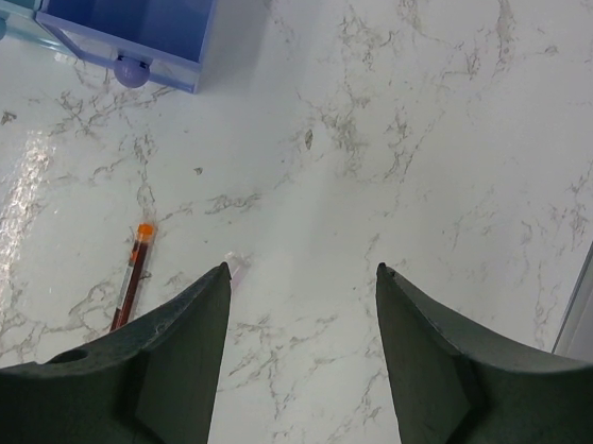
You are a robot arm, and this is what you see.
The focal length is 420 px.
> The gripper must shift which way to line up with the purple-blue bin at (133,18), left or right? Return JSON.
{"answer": "left"}
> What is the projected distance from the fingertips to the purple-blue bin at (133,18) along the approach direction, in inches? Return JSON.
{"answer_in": 7.3}
